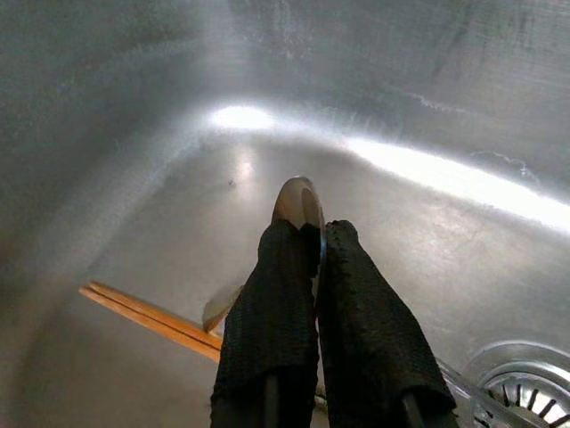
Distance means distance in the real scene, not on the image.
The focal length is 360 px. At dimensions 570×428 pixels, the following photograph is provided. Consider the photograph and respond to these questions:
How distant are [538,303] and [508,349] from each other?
0.040m

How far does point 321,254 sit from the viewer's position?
0.080m

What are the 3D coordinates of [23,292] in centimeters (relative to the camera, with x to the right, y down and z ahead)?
(-16.1, 5.3, 22.3)

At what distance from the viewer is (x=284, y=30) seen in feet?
0.788

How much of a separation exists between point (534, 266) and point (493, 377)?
0.085 meters

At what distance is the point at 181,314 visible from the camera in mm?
238

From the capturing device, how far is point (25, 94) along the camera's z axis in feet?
0.657

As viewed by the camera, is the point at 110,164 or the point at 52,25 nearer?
the point at 52,25

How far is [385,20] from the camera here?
0.214 m

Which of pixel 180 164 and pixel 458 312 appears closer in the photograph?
pixel 458 312

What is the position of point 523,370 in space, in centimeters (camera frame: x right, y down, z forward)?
(15.1, 10.1, 21.7)

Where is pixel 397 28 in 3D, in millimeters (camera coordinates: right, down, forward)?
(71, -109, 215)

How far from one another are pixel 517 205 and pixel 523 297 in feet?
0.219

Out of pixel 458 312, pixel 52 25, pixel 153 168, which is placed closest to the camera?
pixel 52 25

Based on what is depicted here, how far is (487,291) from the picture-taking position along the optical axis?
24.1 cm

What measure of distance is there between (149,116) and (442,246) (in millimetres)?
237

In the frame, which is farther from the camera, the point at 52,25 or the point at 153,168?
the point at 153,168

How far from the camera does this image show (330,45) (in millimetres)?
238

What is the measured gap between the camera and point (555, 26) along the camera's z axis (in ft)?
0.607

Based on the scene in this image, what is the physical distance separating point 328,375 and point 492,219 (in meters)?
0.248

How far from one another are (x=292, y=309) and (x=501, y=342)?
8.81 inches

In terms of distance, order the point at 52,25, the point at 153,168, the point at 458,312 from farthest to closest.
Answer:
the point at 153,168 > the point at 458,312 > the point at 52,25

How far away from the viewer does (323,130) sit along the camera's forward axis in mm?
286
